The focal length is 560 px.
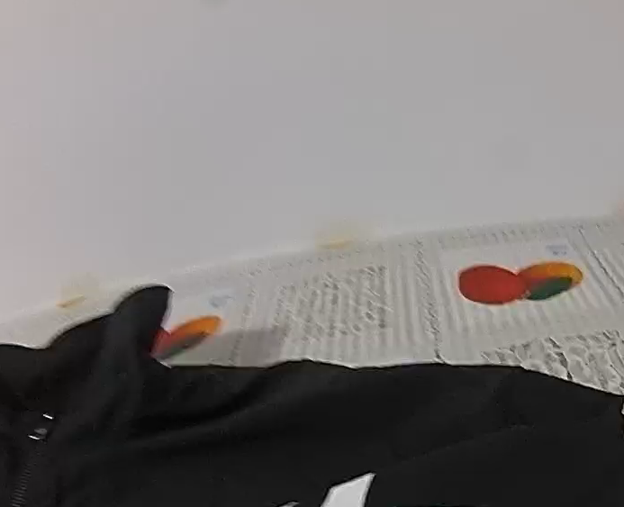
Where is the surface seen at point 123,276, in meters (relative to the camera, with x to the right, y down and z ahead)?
(-0.165, 0.013, 0.473)

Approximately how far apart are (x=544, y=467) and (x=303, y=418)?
111 millimetres

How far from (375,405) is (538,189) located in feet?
0.815

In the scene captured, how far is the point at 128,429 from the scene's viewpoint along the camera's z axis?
0.271 metres

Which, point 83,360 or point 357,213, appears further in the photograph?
point 357,213

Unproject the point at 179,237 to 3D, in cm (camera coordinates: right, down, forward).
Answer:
(-10.8, -1.7, 45.4)

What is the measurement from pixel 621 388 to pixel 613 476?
78mm

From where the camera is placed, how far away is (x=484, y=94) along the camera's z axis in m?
0.384

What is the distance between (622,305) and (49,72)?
0.455m

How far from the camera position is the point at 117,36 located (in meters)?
0.398

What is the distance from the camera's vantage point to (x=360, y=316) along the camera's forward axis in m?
0.346

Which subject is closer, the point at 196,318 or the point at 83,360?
the point at 83,360

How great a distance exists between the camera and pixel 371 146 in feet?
1.345

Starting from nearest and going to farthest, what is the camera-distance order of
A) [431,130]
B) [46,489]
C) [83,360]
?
[46,489]
[83,360]
[431,130]

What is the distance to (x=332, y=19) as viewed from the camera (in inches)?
14.96

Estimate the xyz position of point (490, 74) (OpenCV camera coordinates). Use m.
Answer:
(0.120, -0.135, 0.379)

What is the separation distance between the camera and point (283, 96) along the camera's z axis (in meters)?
0.404

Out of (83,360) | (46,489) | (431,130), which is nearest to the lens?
(46,489)

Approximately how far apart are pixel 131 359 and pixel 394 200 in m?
0.227

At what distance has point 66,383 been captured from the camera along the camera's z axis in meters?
0.328

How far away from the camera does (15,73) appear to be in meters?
0.415

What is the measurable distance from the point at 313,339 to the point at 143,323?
0.103 meters
